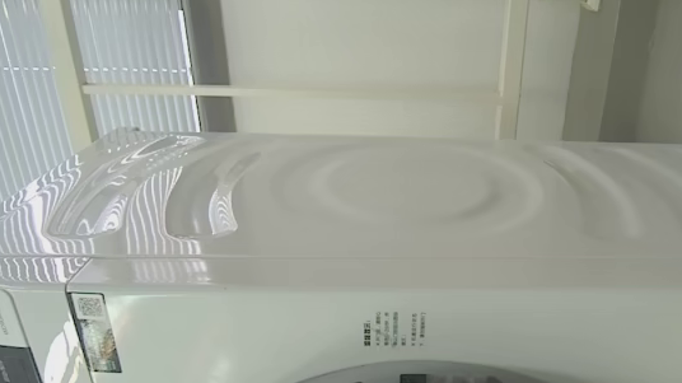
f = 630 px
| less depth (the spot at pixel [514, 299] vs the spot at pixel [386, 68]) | The spot at pixel [514, 299]. |
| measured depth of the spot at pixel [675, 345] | 45.7 cm. |
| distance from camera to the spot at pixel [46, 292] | 47.6 cm. |
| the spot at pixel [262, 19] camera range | 147.1 cm. |
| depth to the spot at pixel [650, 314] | 45.0 cm. |
